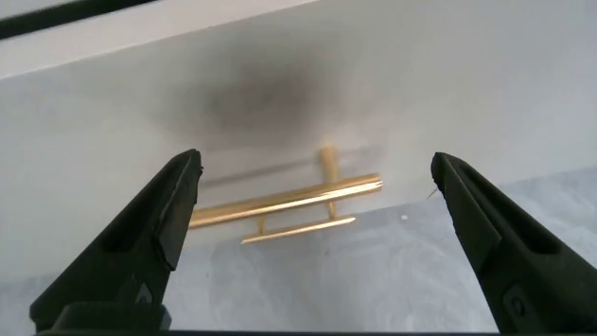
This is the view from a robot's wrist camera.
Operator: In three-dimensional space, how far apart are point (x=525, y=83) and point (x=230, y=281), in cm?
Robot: 57.9
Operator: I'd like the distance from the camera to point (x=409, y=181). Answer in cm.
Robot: 41.8
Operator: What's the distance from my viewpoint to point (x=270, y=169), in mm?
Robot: 289
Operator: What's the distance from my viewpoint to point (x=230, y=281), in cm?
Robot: 62.8
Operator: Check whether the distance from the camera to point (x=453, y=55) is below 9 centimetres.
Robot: no
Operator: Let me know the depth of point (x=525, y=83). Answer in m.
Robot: 0.249
